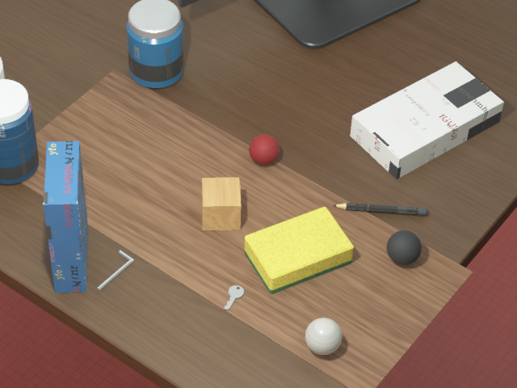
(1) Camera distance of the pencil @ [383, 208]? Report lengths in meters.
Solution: 1.77m
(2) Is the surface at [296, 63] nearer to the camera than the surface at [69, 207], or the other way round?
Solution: The surface at [69, 207]
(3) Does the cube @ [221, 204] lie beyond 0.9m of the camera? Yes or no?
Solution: Yes
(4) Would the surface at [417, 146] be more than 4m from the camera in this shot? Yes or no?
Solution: No
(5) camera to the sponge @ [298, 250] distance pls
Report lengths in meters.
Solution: 1.70m
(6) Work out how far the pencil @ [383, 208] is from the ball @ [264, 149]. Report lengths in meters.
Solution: 0.17m
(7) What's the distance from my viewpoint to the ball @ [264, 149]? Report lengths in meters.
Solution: 1.80m
